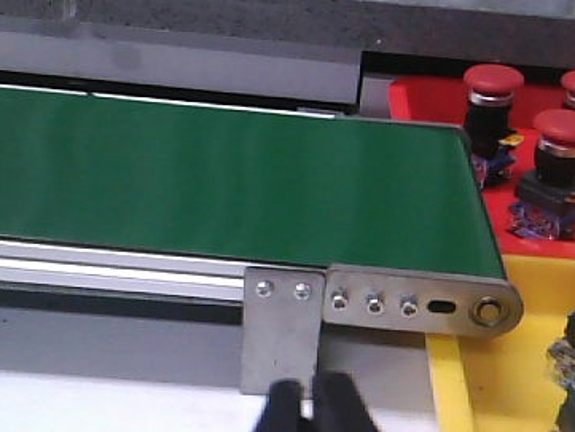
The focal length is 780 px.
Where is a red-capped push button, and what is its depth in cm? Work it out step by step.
Location: (488, 78)
Edges: (465, 79), (523, 79)
Size in pixels = 523 - 465 = 58 px
Real size ~ 3.6 cm
Distance from the camera = focal length * real size / size in pixels = 780 * 3.6 / 58 = 48.4 cm
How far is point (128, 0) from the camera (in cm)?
58.8
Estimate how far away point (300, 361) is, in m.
0.34
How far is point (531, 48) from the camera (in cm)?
58.4
